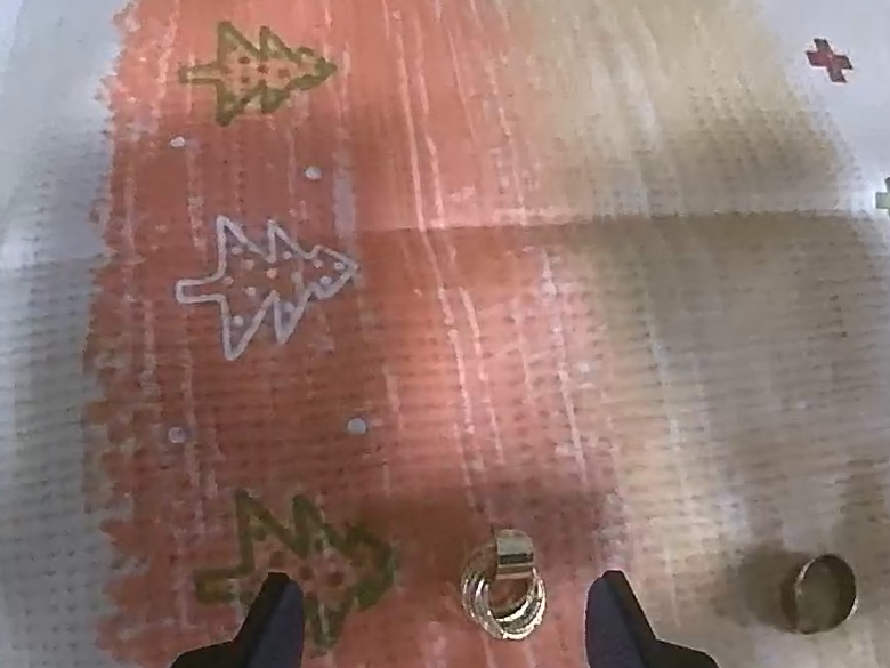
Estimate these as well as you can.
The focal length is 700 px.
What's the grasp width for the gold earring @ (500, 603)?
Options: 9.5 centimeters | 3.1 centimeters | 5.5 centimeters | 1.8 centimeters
1.8 centimeters
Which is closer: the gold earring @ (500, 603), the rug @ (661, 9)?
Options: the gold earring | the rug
the gold earring
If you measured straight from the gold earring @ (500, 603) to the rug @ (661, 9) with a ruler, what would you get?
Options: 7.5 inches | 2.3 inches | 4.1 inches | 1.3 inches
7.5 inches
